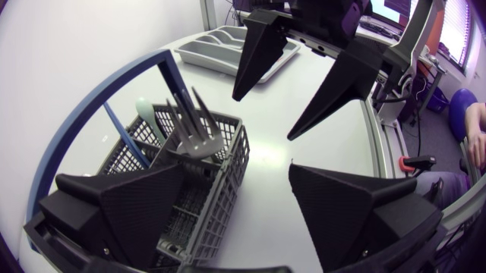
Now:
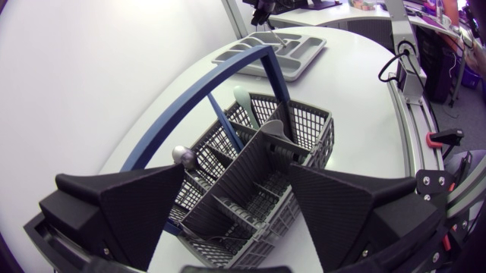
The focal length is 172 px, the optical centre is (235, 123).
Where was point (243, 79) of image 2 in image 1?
[207, 74]
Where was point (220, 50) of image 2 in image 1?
[185, 39]
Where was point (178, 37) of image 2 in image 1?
[144, 20]
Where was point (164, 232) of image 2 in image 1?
hidden
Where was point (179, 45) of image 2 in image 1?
[144, 28]
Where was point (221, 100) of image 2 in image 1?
hidden
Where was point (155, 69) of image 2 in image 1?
[114, 51]
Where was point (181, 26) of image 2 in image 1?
[150, 8]
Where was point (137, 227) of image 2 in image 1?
on the gripper
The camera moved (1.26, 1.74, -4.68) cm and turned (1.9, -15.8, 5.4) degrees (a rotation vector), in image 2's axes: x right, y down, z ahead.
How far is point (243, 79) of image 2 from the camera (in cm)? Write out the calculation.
Same point in image 1: (207, 74)
Lens distortion: small
Corrected for the turn = (207, 74) rotated by (-1.9, 15.8, -5.4) degrees = (251, 81)
Parallax in x = 251 - 243 = 8 px, too small to triangulate
Depth by eye ~ 56.0 cm
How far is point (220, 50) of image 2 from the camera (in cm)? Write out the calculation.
Same point in image 1: (185, 39)
Lens distortion: too large to triangulate
Depth by eye ~ 87.9 cm
